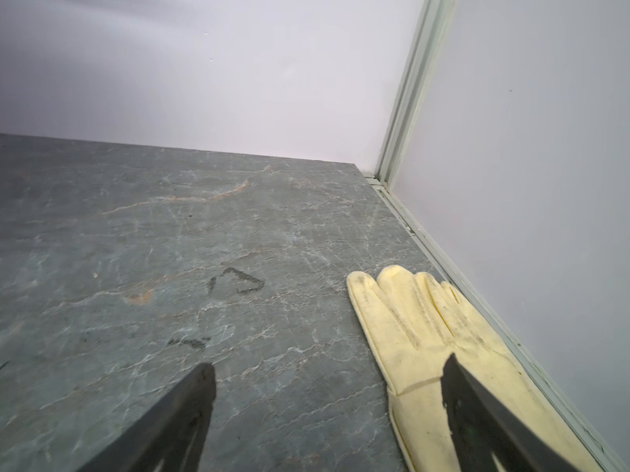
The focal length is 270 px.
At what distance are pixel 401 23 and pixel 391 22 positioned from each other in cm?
1.7

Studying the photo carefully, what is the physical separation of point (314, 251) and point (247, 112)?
285 mm

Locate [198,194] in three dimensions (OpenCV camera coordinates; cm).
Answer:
(-15.4, -5.2, 36.0)

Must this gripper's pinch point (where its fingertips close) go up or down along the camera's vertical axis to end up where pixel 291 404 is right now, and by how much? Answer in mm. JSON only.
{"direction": "down", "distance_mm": 59}

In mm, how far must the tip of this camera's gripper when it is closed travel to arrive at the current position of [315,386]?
113

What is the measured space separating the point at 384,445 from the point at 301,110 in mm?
458

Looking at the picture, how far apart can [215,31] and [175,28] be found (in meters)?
0.05

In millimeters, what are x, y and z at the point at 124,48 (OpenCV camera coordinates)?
(-266, -247, 377)

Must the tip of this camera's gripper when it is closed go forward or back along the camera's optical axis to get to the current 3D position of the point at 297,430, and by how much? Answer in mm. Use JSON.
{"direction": "forward", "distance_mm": 77}

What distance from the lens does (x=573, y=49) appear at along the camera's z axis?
0.24 m

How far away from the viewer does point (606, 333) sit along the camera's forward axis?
233 mm

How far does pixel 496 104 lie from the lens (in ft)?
1.08

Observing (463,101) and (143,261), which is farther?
(463,101)

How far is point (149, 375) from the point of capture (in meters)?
0.18

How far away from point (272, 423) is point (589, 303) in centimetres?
30.4

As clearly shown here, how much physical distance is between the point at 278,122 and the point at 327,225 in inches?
9.08

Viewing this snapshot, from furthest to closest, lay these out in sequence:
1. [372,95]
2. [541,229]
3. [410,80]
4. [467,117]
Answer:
1. [372,95]
2. [410,80]
3. [467,117]
4. [541,229]

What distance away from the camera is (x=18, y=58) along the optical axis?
0.36 meters

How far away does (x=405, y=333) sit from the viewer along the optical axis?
0.23 m

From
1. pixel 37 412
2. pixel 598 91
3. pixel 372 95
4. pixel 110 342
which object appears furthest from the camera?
pixel 372 95

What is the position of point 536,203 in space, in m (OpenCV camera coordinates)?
(0.253, -0.034, 0.288)

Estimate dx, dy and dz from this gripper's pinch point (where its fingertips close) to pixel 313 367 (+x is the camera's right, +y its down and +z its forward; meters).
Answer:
(-0.004, 0.046, 0.109)

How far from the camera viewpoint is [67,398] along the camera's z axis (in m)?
0.17

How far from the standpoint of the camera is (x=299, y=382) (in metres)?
0.20

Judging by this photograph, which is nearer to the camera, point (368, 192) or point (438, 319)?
point (438, 319)

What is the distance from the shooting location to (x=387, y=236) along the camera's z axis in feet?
1.18

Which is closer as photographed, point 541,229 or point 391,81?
point 541,229
